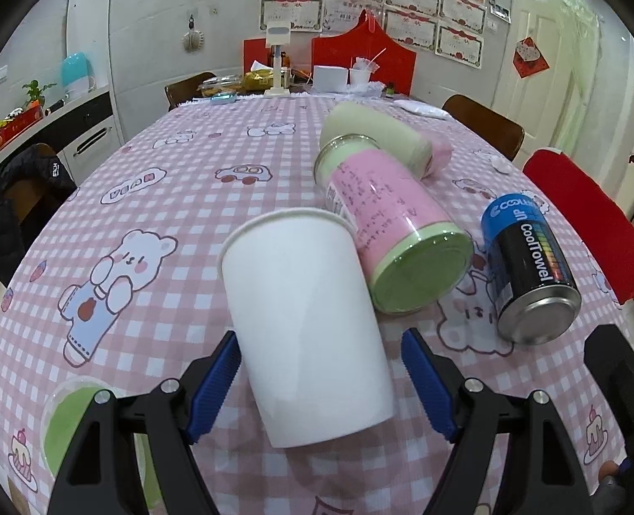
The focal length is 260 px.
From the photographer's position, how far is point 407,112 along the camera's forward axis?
557 millimetres

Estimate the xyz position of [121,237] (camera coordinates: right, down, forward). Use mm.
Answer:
(-183, -21, 189)

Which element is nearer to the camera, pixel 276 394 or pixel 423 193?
pixel 276 394

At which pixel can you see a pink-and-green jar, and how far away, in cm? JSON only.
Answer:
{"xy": [393, 229], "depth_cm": 11.9}

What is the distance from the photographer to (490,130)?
0.605m

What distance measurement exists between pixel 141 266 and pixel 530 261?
0.900 ft

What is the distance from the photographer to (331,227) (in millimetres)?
111

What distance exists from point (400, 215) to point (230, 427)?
0.135 meters

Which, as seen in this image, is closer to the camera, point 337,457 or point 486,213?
point 337,457

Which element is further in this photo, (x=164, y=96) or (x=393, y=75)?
(x=164, y=96)

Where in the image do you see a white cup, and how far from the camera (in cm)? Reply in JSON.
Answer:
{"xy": [306, 321], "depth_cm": 8.9}

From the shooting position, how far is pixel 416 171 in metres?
0.232

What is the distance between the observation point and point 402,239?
11.4 cm

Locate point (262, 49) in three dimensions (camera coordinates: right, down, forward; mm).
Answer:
(-212, -800, 734)

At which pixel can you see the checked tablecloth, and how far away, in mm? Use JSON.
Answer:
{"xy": [184, 220], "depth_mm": 208}

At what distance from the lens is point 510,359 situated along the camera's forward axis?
0.426ft

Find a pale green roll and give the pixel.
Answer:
(372,133)

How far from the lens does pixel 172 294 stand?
154 mm

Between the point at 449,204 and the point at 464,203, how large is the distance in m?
0.027

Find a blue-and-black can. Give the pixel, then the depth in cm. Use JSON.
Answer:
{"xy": [526, 267], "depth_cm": 11.9}

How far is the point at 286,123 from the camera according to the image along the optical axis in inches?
15.89

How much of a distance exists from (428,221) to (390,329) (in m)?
0.069
